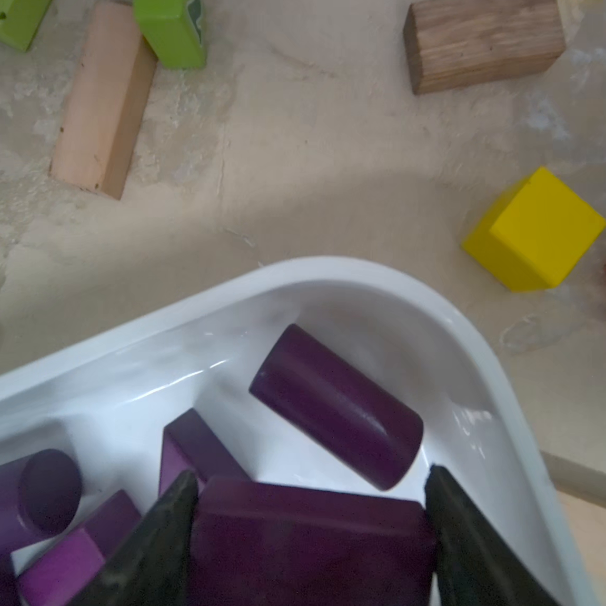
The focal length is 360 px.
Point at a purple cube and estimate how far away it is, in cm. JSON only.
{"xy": [290, 550], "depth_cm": 8.3}
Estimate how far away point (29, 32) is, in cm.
16.8
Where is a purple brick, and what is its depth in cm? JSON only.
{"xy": [69, 565], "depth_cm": 13.4}
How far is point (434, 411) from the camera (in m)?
0.15
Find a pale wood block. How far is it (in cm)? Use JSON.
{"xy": [104, 109], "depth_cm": 15.3}
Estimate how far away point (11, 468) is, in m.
0.14
